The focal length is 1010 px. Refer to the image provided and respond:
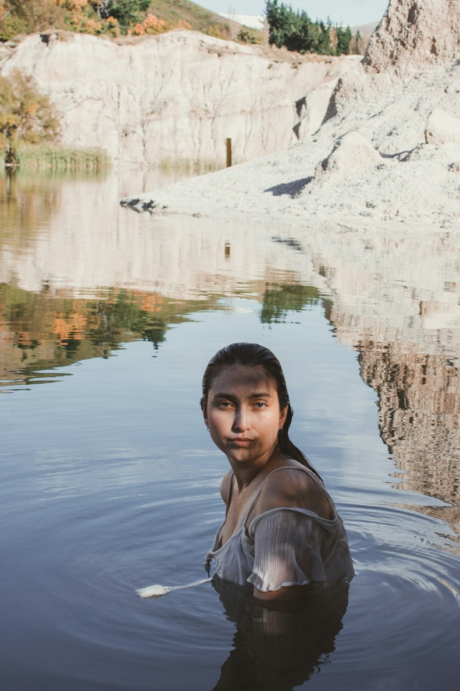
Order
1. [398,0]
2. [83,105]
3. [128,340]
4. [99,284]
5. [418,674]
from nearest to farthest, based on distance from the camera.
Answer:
[418,674]
[128,340]
[99,284]
[398,0]
[83,105]

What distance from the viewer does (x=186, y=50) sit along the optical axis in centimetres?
6595

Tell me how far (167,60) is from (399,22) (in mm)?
34145

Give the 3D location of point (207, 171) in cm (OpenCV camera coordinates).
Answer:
(-131, -1004, 5799)

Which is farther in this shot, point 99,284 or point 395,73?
point 395,73

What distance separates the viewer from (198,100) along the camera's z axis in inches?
2570

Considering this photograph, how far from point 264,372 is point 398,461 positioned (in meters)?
2.42

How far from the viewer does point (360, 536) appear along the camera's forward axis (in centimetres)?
441

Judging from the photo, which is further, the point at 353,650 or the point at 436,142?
the point at 436,142

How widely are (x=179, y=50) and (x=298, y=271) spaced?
179 feet

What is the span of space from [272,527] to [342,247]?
51.7ft

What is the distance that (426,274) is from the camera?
14312 millimetres

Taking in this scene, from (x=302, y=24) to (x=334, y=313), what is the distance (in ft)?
214

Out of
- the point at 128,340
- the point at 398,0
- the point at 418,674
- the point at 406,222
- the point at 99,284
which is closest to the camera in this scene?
the point at 418,674

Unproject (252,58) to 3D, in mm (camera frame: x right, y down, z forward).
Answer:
(1414, -18438, 64277)

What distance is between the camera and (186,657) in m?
3.16

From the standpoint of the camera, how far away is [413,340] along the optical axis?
8955 millimetres

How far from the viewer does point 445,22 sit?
108ft

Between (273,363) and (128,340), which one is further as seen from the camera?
(128,340)

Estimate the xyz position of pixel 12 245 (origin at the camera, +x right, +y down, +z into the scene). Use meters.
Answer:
(-3.49, -1.61, 16.25)

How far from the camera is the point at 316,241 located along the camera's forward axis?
1979cm

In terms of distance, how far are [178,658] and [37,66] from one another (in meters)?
62.9

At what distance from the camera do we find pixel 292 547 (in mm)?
3224
